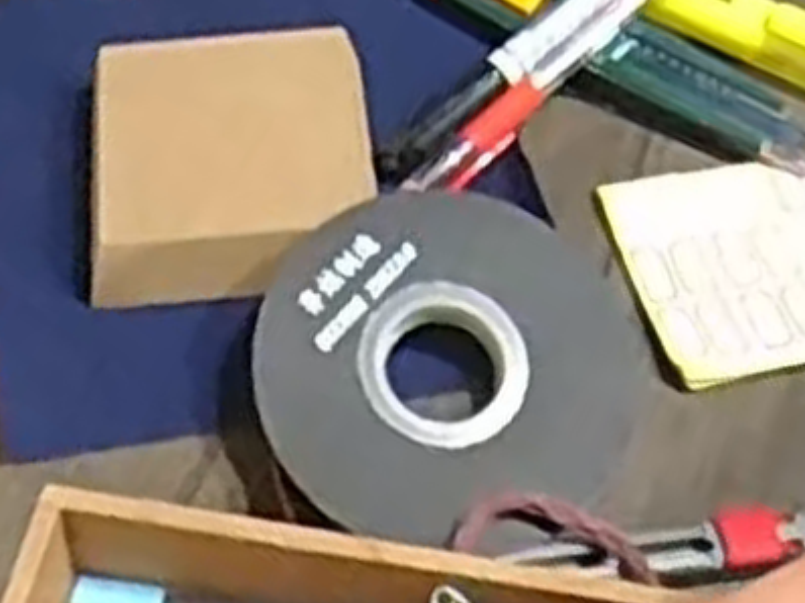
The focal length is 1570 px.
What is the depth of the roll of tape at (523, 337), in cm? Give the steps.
Opposite edges: (250, 371), (648, 371)
Real span ≈ 11.4 cm
Span in the image = 648 - 250 = 398 px
Depth = focal length · real span / span in the image = 1570 · 11.4 / 398 = 45.0 cm
